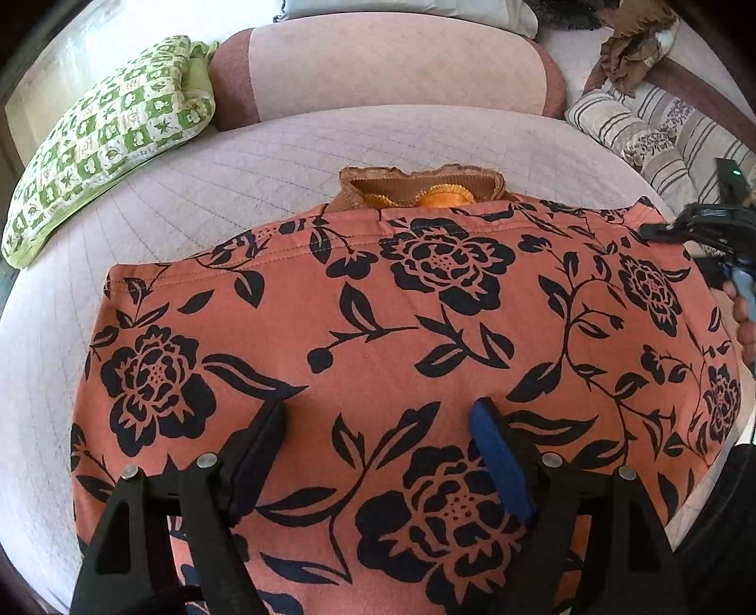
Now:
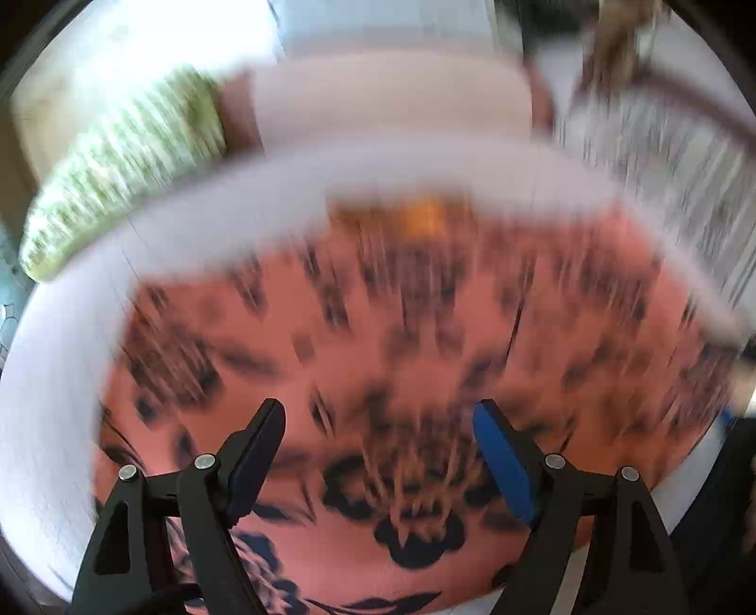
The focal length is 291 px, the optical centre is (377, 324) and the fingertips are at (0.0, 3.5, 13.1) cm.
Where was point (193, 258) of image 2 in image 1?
[179, 236]
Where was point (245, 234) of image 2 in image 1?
[238, 207]
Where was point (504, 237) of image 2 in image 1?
[536, 222]
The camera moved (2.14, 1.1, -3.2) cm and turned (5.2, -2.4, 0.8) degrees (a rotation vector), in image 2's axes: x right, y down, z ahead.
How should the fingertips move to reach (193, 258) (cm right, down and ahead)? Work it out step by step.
Same point in image 1: (179, 236)
Lens distortion: too large to triangulate
Depth: about 25.6 cm
Right of the camera: about -19.5 cm
Down from the camera: about -7.0 cm
From the fingertips = (right, down, depth) - fingertips = (-19.5, -7.0, 25.6) - (0.0, 3.5, 13.1) = (-19.5, -10.5, 12.5) cm
Between the fingers? no
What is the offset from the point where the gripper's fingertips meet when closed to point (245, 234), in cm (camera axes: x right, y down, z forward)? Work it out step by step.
Same point in image 1: (238, 207)
Lens distortion: too large to triangulate
Depth: about 27.8 cm
Right of the camera: about -14.2 cm
Down from the camera: about -9.6 cm
From the fingertips = (right, down, depth) - fingertips = (-14.2, -9.6, 27.8) - (0.0, 3.5, 13.1) = (-14.2, -13.1, 14.7) cm
Between the fingers? no
